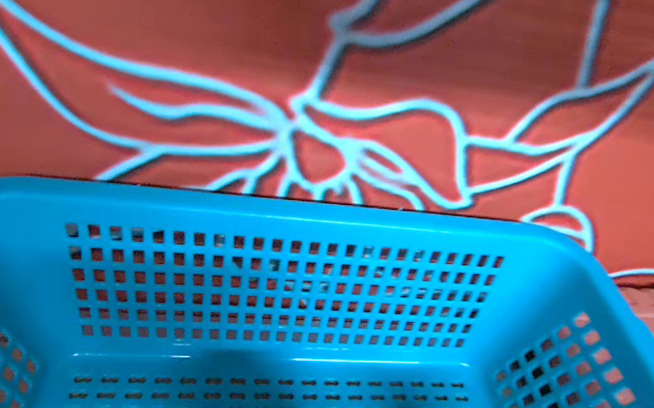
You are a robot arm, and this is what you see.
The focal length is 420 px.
**From the camera, how far is the point at 477,101? I need it in centimeters.**
22.0

**Say whether the point at 290,13 sits closer to the lens than the point at 287,399 does.**
yes

**How far away does the point at 83,392 sit from the point where this was shot? I need it in centimeters.**
23.2

